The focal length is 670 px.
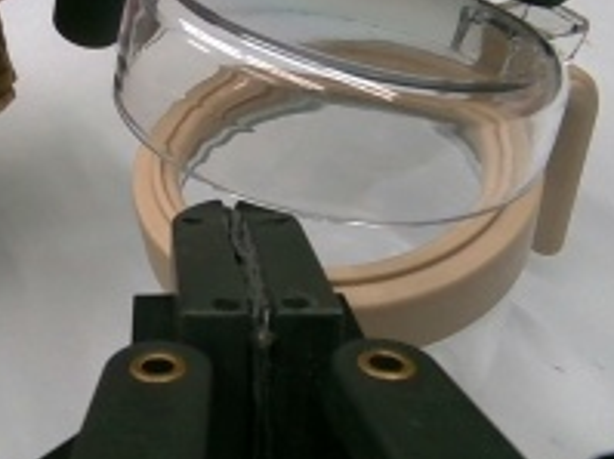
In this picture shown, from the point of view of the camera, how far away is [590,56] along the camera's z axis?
31.0cm

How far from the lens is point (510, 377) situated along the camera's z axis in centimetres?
20.7

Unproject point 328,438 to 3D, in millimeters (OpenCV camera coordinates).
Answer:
(2, 23, 77)

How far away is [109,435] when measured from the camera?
5.8 centimetres

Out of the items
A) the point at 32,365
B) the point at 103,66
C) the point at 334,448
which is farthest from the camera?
the point at 103,66

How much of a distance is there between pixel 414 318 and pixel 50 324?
5.35 inches

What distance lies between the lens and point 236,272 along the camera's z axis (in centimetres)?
8.8

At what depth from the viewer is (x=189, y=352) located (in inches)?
2.83

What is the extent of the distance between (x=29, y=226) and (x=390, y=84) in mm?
185

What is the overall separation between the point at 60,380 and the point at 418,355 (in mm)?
162

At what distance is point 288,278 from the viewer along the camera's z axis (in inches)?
3.39

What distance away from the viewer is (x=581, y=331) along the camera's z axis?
218 millimetres

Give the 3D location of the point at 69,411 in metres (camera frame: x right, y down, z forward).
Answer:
(-0.073, 0.056, 0.199)

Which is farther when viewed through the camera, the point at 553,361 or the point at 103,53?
the point at 103,53

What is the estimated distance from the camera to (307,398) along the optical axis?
0.257ft

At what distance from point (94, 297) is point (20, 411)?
0.153ft

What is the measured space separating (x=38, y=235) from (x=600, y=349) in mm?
192

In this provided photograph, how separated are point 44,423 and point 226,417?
0.470 ft

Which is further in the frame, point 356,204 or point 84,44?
point 84,44

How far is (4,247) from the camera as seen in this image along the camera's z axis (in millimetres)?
244

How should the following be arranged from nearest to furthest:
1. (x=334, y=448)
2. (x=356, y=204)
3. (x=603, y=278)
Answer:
(x=334, y=448) → (x=356, y=204) → (x=603, y=278)

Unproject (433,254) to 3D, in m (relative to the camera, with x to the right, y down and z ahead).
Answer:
(0.024, 0.005, 0.138)

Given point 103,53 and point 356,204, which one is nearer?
point 356,204
